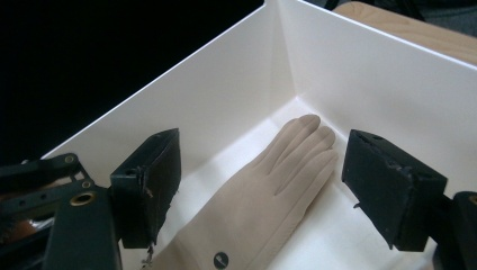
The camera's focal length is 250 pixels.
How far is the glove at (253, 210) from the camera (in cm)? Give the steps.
Actual size ≈ 8.0 cm
Endpoints: (226, 184), (285, 241)
Size in the image = √((285 − 226)² + (241 − 184)²) = 82 px
Distance from the camera = focal length × actual size ÷ size in the image = 250 × 8.0 ÷ 82 = 24.4 cm
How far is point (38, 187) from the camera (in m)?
0.17
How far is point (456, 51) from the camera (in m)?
0.30
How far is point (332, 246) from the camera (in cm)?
22.3
